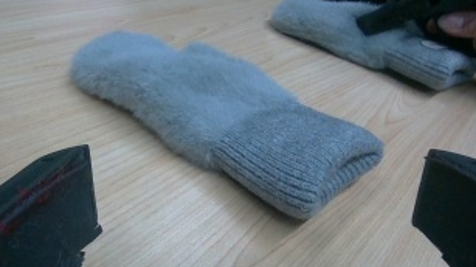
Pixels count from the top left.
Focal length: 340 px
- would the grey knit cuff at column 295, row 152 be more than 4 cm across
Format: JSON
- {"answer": true}
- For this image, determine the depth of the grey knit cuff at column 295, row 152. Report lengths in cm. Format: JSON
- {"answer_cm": 16.9}
